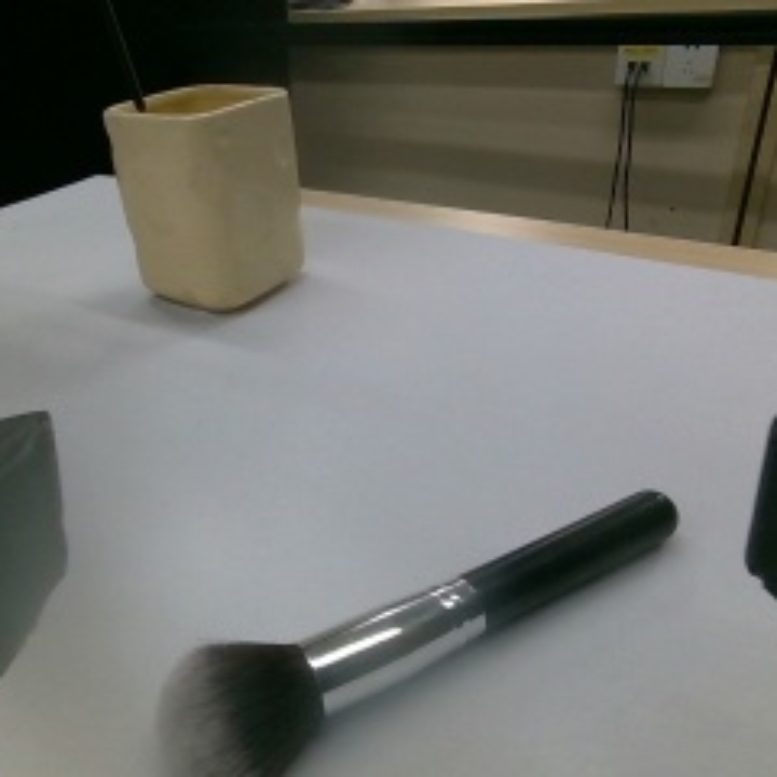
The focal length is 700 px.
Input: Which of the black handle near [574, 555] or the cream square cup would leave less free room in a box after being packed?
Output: the cream square cup
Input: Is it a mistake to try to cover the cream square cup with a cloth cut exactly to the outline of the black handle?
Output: yes
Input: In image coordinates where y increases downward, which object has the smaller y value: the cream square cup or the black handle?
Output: the cream square cup
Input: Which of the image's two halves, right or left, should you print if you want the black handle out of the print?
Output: left
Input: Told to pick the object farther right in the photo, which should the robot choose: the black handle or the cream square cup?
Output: the black handle
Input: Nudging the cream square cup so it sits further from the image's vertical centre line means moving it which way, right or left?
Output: left
